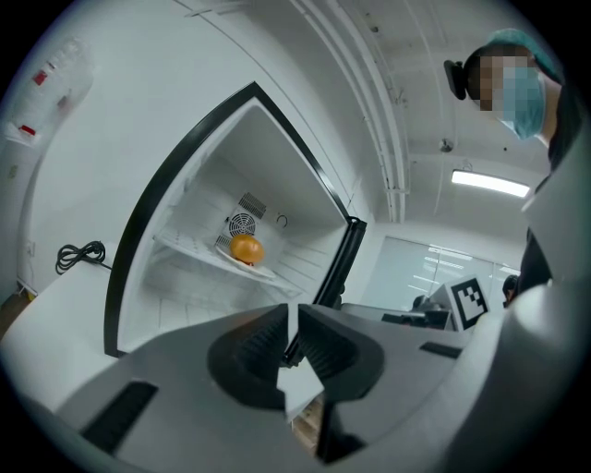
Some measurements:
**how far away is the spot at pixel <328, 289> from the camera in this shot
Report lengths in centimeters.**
The camera is 36.0 cm from the spot at pixel <328, 289>.

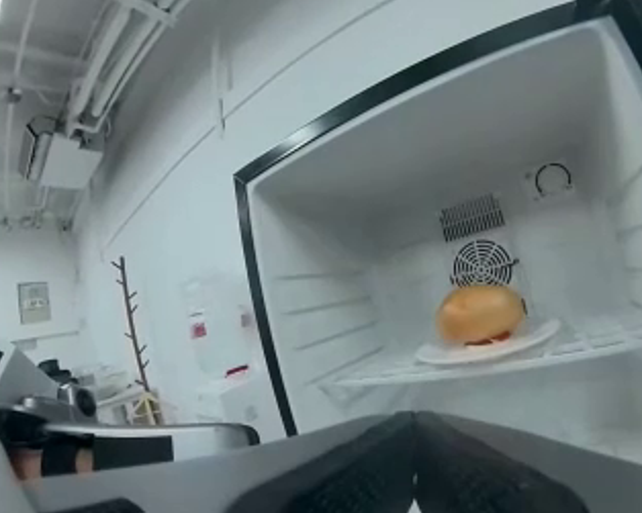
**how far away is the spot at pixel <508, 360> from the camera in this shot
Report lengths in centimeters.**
The camera is 21.8 cm from the spot at pixel <508, 360>.

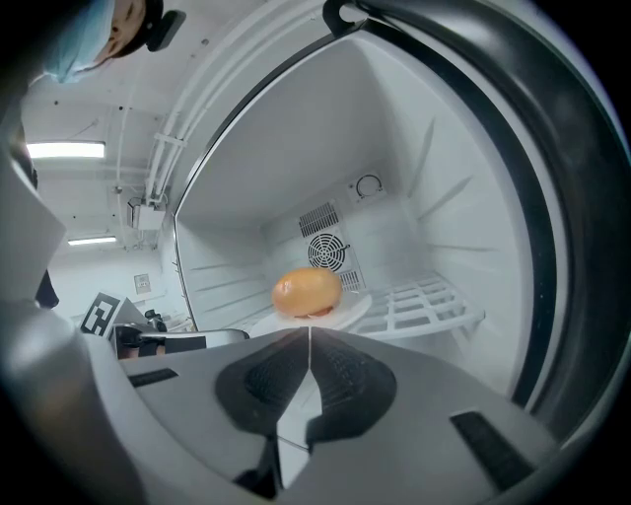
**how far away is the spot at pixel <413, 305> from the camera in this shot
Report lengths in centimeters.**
The camera is 13.0 cm from the spot at pixel <413, 305>.

